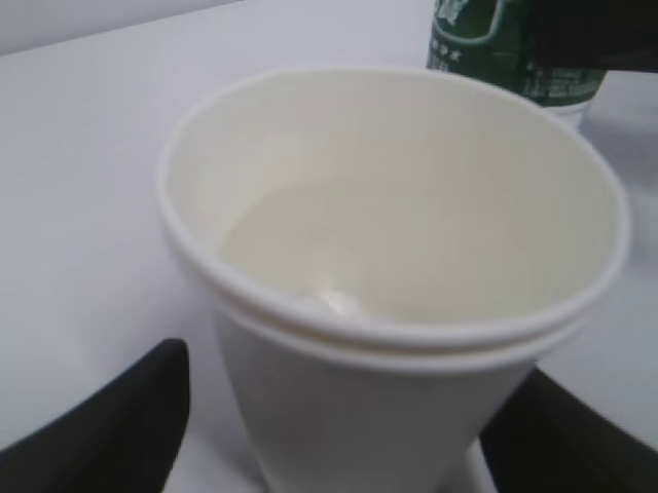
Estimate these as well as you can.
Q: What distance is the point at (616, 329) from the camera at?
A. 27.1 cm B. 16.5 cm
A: B.
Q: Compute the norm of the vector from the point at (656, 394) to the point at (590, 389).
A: 1.9 cm
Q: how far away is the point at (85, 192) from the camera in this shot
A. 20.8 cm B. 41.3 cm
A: A.
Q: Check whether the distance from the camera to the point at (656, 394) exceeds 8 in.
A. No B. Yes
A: A.
